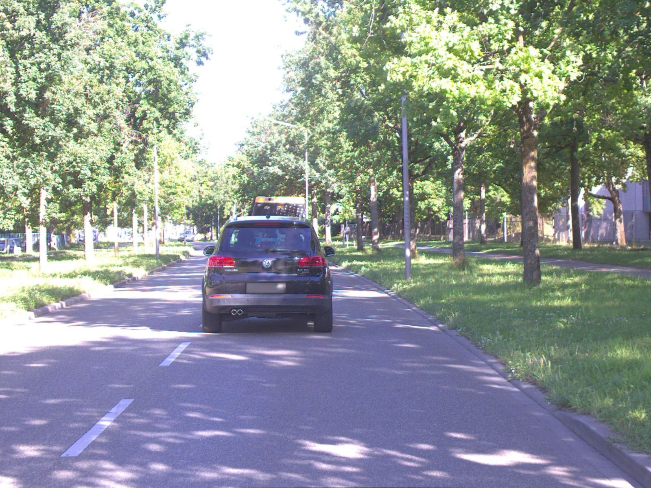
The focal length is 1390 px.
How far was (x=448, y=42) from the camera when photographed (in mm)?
24285

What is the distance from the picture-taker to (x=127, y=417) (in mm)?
11273

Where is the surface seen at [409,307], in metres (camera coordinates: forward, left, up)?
(26.39, -1.60, -1.19)

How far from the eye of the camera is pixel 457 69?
24.2m

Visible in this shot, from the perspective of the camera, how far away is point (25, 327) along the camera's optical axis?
78.7ft

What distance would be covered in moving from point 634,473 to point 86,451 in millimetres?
3674

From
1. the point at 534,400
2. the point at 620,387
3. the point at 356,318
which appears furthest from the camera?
the point at 356,318

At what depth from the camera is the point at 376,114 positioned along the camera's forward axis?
161 ft

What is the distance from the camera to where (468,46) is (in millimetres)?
24501

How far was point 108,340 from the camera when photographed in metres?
19.7

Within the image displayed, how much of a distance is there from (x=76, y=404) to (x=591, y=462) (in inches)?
199

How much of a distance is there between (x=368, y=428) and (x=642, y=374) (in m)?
3.17

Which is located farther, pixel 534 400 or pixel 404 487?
pixel 534 400

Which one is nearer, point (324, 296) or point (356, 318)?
point (324, 296)

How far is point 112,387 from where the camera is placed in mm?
13666

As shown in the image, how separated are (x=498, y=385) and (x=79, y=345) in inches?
302

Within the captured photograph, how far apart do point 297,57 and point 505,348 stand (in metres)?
34.8

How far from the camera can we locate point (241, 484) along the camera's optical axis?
27.3ft

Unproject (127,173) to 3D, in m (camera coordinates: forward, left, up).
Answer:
(59.53, 8.44, 3.01)

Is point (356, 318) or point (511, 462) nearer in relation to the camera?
point (511, 462)

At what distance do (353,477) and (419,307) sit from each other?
1799cm

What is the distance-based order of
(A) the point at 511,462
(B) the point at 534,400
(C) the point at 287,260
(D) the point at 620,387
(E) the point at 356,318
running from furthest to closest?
(E) the point at 356,318 > (C) the point at 287,260 > (B) the point at 534,400 > (D) the point at 620,387 > (A) the point at 511,462

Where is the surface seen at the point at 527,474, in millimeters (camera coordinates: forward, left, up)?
(8617, -1252, -1418)
